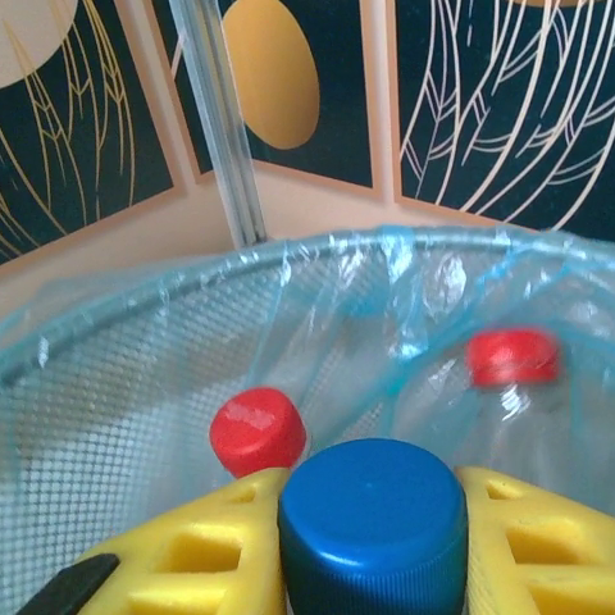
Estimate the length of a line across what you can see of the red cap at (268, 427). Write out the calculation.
Actual span: about 3.0 cm
Edge pixels: (210, 440), (301, 421)
Apparent span = sqrt((301 - 210)^2 + (440 - 421)^2) = 93 px
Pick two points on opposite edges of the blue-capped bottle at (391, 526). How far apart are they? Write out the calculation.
Actual span: about 2.7 cm
Edge pixels: (279, 526), (467, 526)
Apparent span = 467 - 279 = 188 px
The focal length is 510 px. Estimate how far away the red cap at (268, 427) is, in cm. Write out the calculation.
Depth = focal length * actual span / apparent span = 510 * 3.0 / 93 = 16.5 cm
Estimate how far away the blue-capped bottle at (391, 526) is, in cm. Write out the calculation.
Depth = focal length * actual span / apparent span = 510 * 2.7 / 188 = 7.3 cm
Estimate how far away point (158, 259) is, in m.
0.695
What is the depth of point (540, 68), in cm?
42.0
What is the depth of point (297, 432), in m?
0.168
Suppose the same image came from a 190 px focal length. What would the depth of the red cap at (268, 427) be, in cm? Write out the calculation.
Depth = focal length * actual span / apparent span = 190 * 3.0 / 93 = 6.1 cm
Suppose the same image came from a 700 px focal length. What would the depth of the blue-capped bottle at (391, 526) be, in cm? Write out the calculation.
Depth = focal length * actual span / apparent span = 700 * 2.7 / 188 = 10.1 cm
